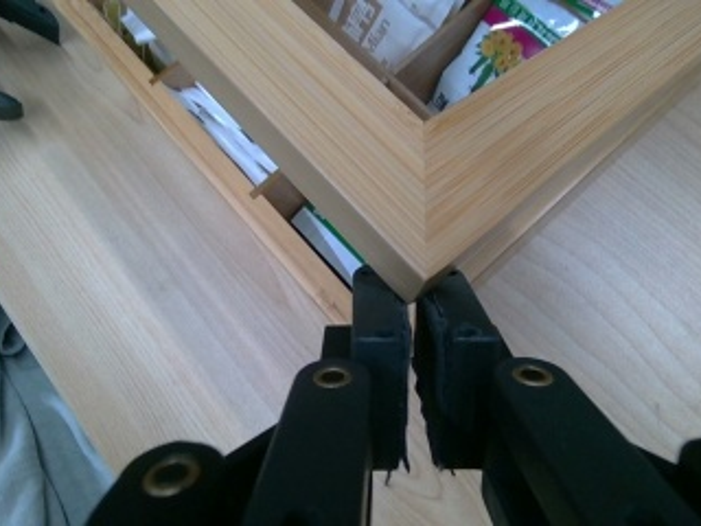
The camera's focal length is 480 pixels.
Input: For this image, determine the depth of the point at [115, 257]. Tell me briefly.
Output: It's roughly 10.5 inches from the lens.
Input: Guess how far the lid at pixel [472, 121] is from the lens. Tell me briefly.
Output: The lid at pixel [472, 121] sits about 3.4 inches away.
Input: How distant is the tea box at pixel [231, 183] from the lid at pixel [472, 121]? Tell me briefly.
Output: About 4.7 inches, straight-line.
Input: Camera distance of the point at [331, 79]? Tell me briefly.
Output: 3.5 inches, roughly.
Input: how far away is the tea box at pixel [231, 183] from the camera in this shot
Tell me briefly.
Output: It's roughly 7.2 inches from the lens.
